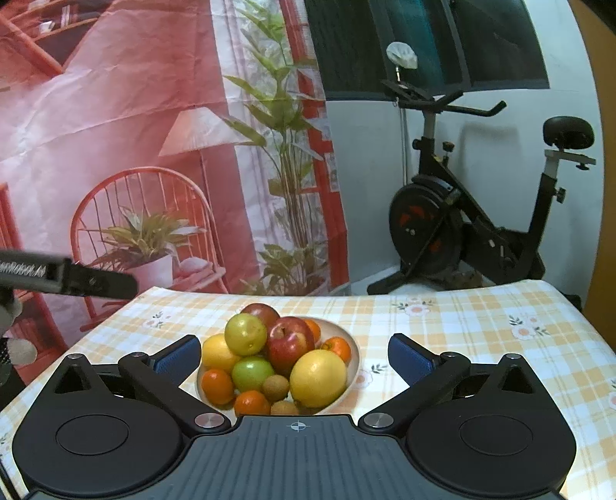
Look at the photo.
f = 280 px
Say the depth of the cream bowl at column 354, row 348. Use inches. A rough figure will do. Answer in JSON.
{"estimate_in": 13}
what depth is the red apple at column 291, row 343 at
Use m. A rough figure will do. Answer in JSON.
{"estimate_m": 0.30}
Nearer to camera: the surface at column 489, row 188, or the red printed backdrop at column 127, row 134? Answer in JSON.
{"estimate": "red printed backdrop at column 127, row 134"}
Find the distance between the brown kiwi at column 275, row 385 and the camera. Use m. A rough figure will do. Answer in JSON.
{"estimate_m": 0.26}
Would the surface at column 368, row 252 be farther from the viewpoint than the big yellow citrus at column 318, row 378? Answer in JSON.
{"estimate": true}
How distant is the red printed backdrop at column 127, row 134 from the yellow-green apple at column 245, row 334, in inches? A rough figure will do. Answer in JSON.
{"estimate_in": 24}
